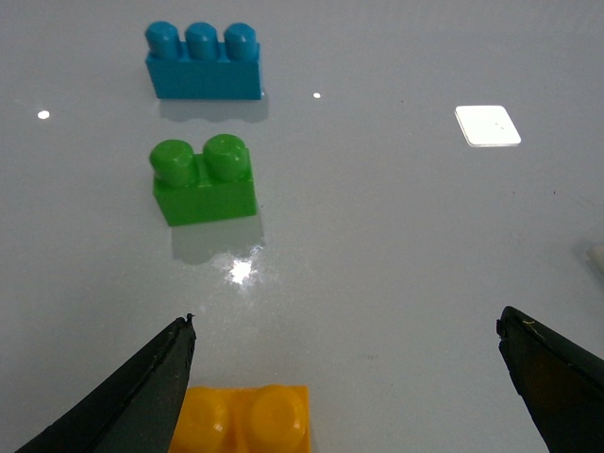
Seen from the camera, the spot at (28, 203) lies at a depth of 28 centimetres.
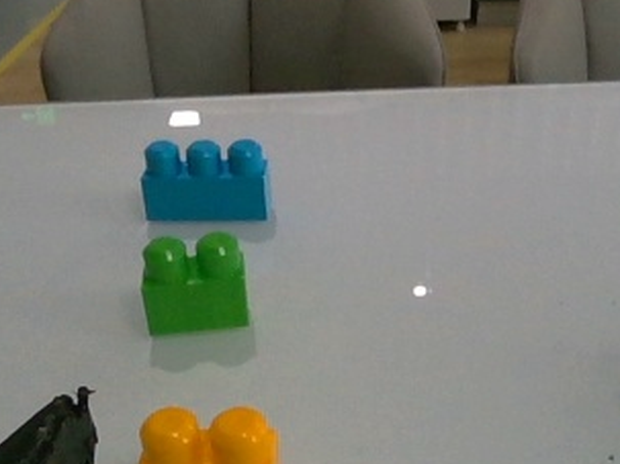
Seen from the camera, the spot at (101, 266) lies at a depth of 60 centimetres.
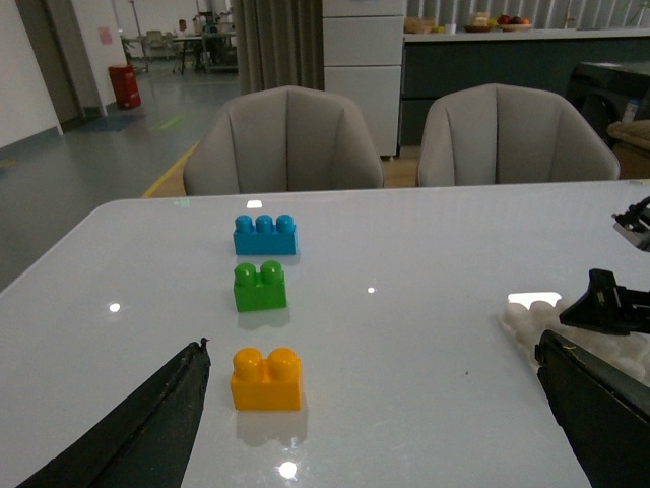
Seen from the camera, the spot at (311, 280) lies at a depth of 58 centimetres.
